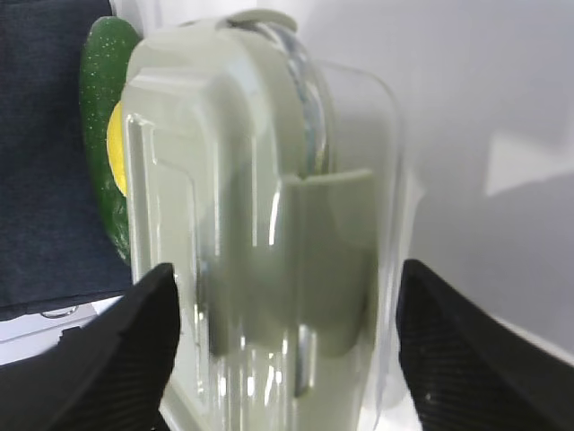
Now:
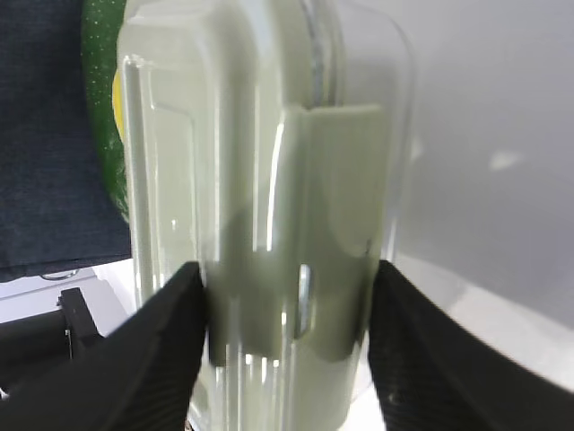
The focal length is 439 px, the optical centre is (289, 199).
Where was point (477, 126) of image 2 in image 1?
[420, 160]
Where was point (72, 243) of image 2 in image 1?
[71, 281]
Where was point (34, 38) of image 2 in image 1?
[36, 89]
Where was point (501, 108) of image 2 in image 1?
[437, 144]
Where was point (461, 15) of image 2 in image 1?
[400, 67]
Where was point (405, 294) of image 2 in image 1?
on the gripper
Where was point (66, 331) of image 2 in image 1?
hidden
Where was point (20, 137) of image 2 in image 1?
[22, 181]
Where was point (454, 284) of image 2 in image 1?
hidden
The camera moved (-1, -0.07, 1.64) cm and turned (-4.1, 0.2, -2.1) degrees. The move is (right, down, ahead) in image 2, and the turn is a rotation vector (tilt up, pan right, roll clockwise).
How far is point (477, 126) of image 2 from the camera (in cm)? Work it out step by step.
In image 1: (420, 160)
Lens distortion: small
With the camera's turn undone = (420, 160) rotated by (4.1, -0.2, 2.1) degrees = (421, 133)
Parallax in x = 421 - 477 = -56 px
Pixels from centre = 421 - 289 = 132 px
Depth = (focal length × move right - pixels from centre × move ahead) / parallax = (439 × (-1) - 132 × 1.64) / (-56) = (-439 - 216.48) / (-56) = -655.48 / (-56) = 11.7 cm
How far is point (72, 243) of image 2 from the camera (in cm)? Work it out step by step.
In image 1: (71, 281)
Lens distortion: small
With the camera's turn undone = (71, 281) rotated by (4.1, -0.2, 2.1) degrees = (69, 241)
Parallax in x = 69 - 72 = -3 px, too small to triangulate
Depth by eye ≈ 32.6 cm
